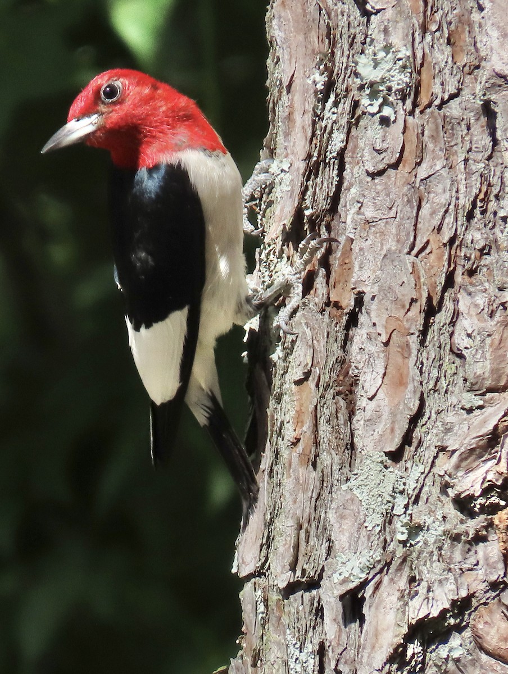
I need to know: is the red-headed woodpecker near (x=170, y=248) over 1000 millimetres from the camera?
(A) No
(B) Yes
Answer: (A) No
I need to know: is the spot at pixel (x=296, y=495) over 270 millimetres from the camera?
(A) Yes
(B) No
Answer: (A) Yes
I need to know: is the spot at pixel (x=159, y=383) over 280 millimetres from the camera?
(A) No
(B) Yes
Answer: (B) Yes
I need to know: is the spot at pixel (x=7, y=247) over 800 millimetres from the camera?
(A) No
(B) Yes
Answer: (A) No
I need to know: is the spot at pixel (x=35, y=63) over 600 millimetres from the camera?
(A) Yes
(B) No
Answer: (B) No
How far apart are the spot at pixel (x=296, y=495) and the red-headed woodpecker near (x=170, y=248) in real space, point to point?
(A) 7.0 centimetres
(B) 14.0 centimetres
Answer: (B) 14.0 centimetres
